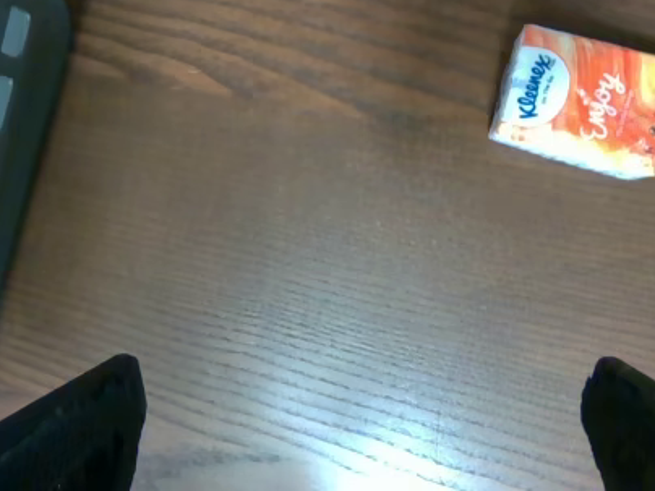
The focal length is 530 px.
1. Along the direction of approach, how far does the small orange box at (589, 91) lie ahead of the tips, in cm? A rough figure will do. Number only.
16
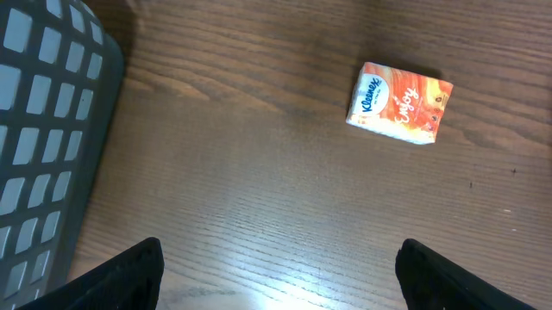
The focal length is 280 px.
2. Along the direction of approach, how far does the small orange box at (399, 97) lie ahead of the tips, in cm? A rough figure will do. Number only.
16
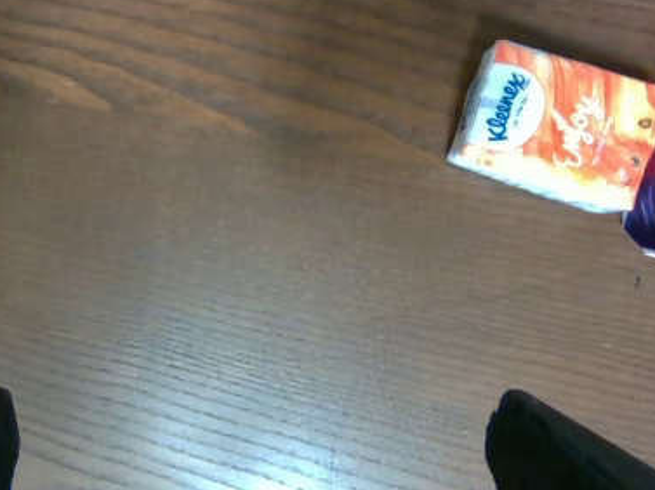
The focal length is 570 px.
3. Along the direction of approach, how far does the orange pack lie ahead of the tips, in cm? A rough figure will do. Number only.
15
